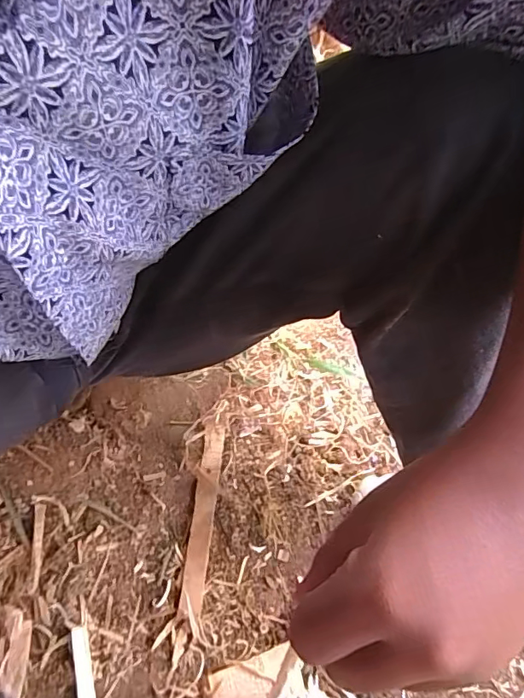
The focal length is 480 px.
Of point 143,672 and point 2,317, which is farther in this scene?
point 143,672

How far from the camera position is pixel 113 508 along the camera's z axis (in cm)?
49.5

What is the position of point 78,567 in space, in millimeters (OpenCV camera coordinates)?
(-176, 209, 458)

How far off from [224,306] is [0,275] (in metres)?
0.160

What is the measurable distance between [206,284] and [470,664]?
0.888ft

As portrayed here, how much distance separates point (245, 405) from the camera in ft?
1.845

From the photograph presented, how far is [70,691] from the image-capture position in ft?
1.343

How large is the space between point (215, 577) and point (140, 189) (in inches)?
14.96

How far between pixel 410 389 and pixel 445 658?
208 mm

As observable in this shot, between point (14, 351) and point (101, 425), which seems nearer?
point (14, 351)

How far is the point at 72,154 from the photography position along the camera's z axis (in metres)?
0.212

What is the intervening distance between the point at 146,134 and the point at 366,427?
473 mm

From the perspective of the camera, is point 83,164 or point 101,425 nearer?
point 83,164

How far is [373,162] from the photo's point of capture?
0.889 ft

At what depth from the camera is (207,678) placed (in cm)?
42.2

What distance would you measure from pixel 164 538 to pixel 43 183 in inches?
15.19

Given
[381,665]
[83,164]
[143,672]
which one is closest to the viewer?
[381,665]

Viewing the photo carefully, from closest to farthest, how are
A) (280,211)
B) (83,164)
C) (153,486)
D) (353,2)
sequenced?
(83,164)
(353,2)
(280,211)
(153,486)

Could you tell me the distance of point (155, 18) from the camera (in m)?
0.196

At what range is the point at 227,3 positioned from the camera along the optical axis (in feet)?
0.631

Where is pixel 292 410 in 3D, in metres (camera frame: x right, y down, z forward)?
(0.036, 0.074, 0.575)

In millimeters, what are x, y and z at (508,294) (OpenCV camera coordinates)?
(143, -32, 278)

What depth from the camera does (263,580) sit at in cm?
47.9
